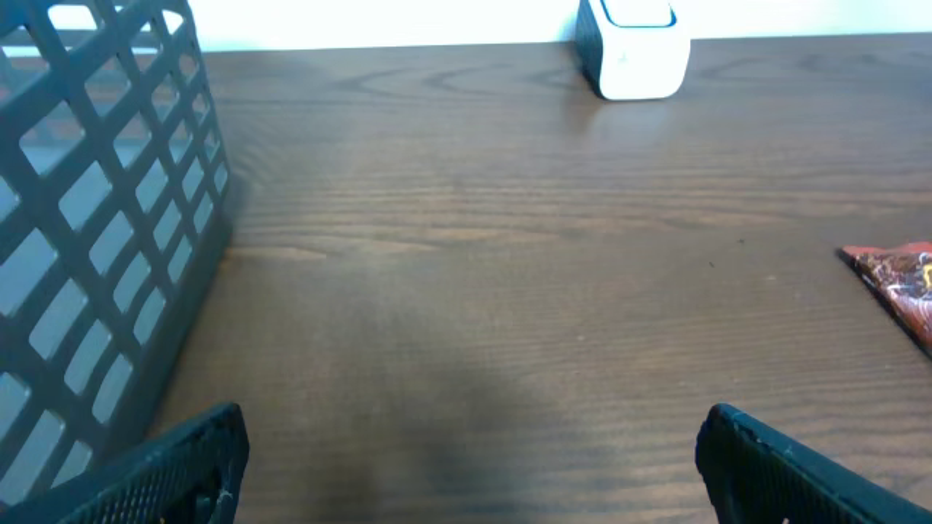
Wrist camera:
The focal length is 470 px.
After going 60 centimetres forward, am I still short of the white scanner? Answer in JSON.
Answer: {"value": false}
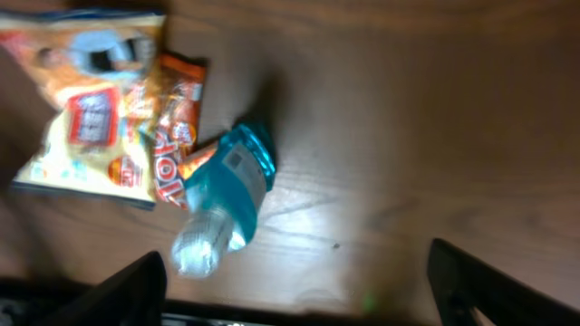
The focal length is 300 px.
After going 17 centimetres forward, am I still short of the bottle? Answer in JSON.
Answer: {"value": false}
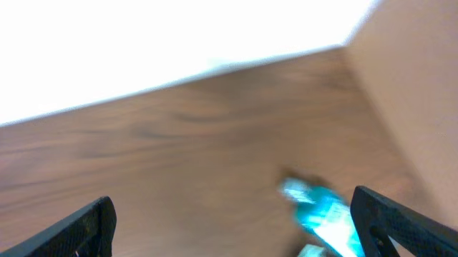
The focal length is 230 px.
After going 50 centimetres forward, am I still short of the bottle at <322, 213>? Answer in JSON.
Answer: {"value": false}
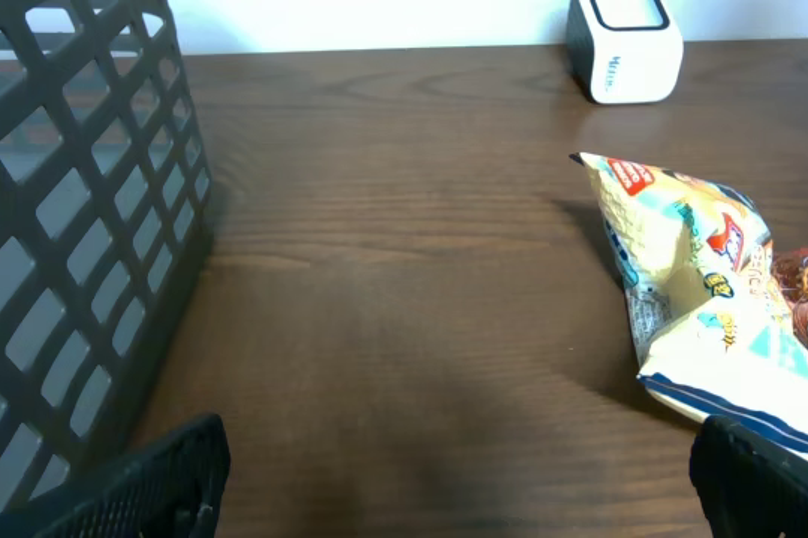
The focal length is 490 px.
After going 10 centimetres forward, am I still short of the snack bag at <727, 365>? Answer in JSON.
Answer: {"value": false}
